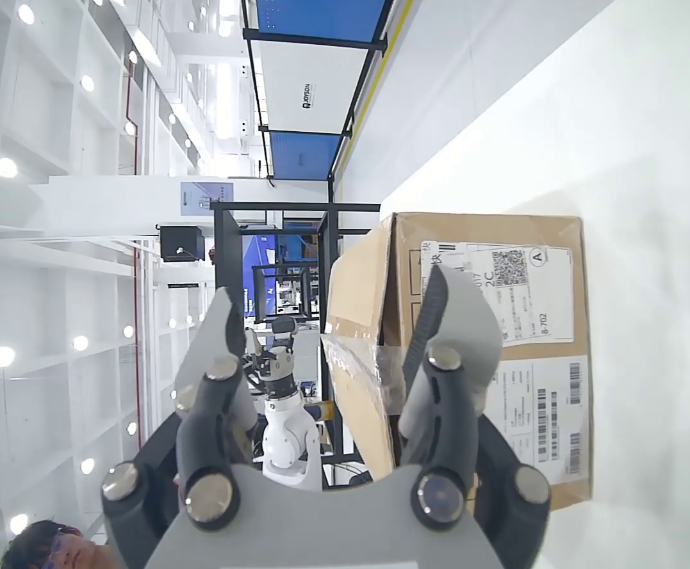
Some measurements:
Query: What's the depth to point x=614, y=90?
Result: 0.202 metres
Query: Which is closer to the camera if you compare point x=610, y=452 and point x=505, y=121?
Result: Point x=610, y=452
Query: Point x=497, y=418: less than 0.12 metres from camera? Answer yes or no.
Result: No
Query: Is point x=532, y=338 nearer to the camera than point x=234, y=261, or the other way round?
Result: Point x=532, y=338
Query: Please report the distance between the lens and point x=523, y=237.
Result: 0.235 metres
